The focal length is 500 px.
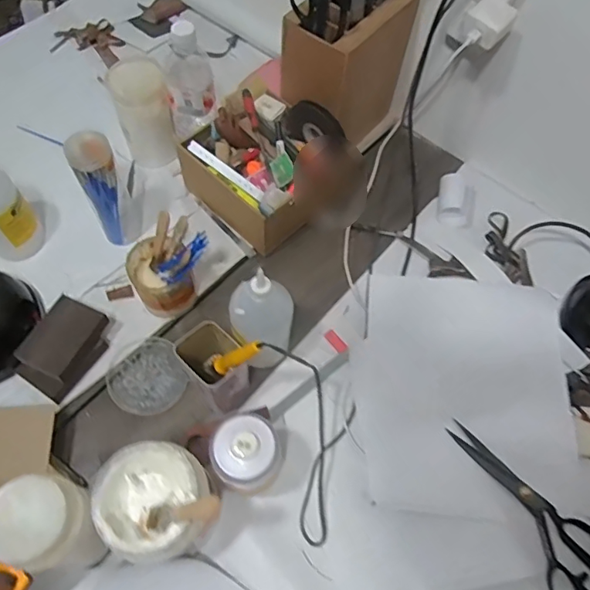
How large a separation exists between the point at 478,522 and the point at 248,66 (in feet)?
2.88

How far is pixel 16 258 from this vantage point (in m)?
0.75

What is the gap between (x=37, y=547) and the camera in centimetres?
44.1

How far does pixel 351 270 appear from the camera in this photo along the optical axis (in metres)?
0.77

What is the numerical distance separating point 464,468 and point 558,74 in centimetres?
54.9

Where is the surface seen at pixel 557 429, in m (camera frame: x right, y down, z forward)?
(0.348, 0.179, 0.660)

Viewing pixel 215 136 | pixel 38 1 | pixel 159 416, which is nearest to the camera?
pixel 159 416

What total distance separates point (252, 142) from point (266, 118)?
45 mm

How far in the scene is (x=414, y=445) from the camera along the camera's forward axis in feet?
2.15

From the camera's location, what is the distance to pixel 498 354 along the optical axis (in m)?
0.70

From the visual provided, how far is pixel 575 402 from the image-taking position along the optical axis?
0.70 m

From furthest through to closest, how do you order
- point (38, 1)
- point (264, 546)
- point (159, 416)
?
point (38, 1), point (159, 416), point (264, 546)

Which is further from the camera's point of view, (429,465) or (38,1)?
(38,1)

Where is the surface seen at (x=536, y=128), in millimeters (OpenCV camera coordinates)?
(364, -251, 749)

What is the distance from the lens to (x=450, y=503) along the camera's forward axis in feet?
2.04

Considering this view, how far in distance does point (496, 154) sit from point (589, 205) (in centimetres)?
16.4

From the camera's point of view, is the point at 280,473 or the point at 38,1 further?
the point at 38,1

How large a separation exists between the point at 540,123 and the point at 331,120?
0.31 metres

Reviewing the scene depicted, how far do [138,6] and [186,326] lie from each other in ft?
2.50

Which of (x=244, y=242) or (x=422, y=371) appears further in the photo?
(x=244, y=242)

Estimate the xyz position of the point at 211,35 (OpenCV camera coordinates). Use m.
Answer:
(-0.177, -0.548, 1.049)

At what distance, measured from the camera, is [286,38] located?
0.71 metres

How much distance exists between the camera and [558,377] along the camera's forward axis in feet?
2.25
